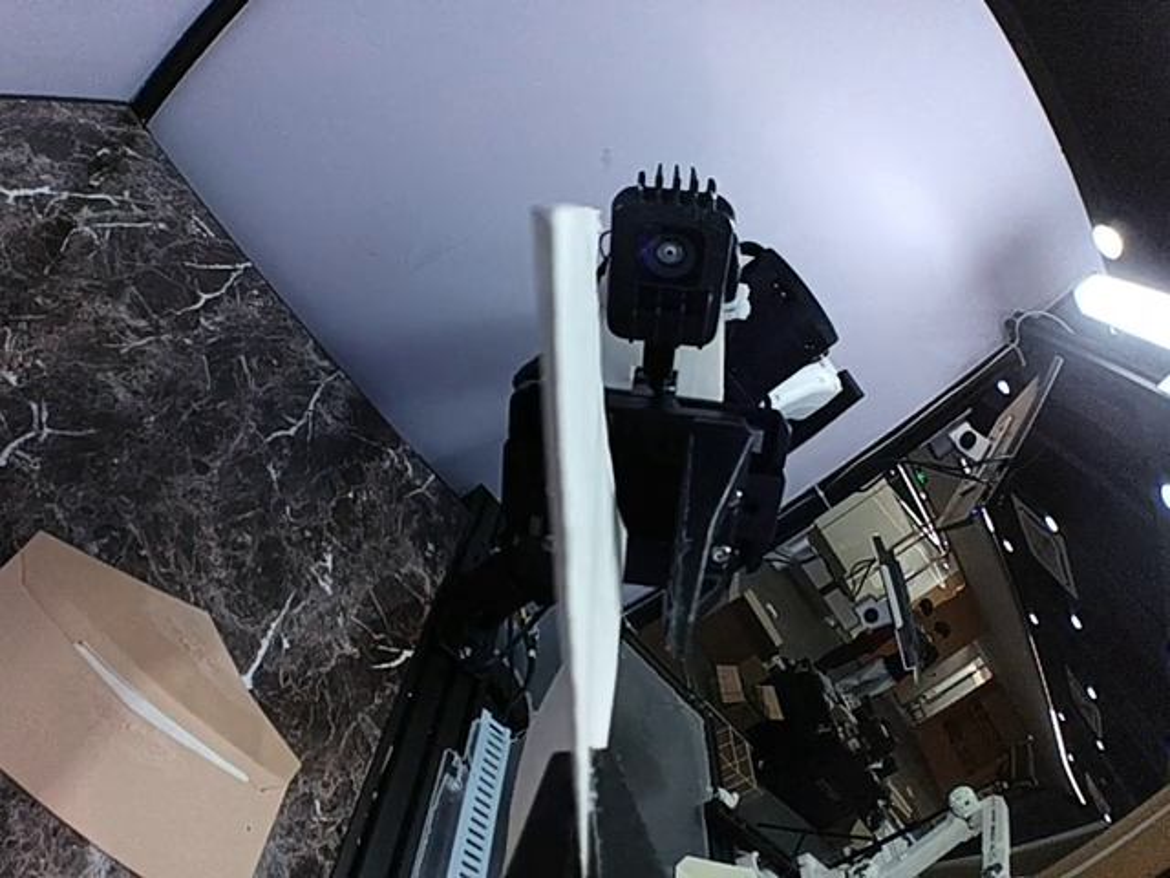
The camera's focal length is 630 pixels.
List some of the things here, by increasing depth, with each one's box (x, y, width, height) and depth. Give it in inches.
brown cardboard box: [0, 534, 300, 344]; 10.5 in
black computer monitor: [936, 357, 128, 175]; 25.0 in
black computer monitor: [872, 536, 53, 137]; 25.5 in
brown cardboard box: [753, 684, 31, 37]; 131.2 in
brown cardboard box: [715, 666, 31, 38]; 133.5 in

